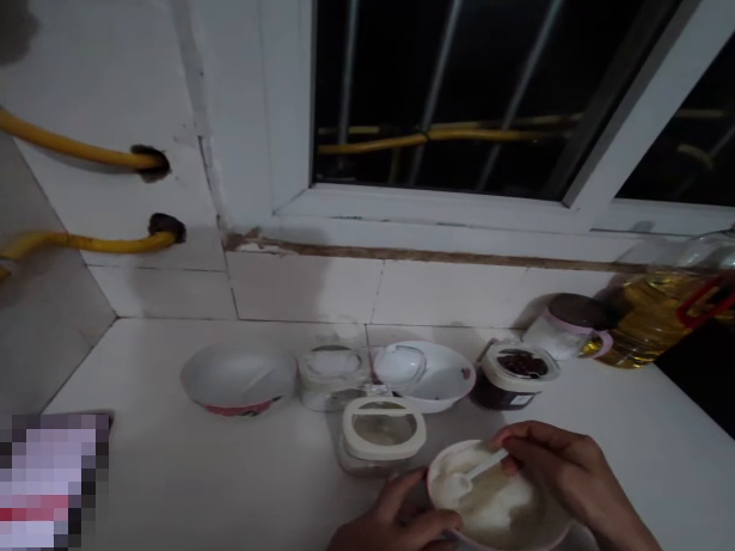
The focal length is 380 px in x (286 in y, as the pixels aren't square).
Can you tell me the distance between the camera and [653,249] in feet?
1.732

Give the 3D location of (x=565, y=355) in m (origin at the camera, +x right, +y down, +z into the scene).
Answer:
(0.293, 0.157, 0.536)

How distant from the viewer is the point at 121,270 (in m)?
0.490

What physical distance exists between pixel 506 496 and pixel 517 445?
6.5cm

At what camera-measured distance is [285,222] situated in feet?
1.601

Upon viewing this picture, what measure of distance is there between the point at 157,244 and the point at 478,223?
0.392 metres

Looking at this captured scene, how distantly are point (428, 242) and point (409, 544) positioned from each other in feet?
1.402

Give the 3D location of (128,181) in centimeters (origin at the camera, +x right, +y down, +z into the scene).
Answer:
(-24.2, -12.2, 41.7)

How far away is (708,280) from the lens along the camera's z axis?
468 mm

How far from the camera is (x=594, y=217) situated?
20.67 inches

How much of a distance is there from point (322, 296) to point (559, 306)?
342 millimetres

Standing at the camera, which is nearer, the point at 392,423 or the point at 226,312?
the point at 392,423

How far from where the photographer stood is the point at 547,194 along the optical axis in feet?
1.793

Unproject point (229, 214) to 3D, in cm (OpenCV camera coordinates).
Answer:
(-16.3, -9.1, 47.5)

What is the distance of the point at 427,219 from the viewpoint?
0.503 m

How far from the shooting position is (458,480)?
292 millimetres

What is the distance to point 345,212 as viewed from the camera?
0.490 meters

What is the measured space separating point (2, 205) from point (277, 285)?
276 millimetres

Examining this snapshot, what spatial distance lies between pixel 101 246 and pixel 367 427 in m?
0.402
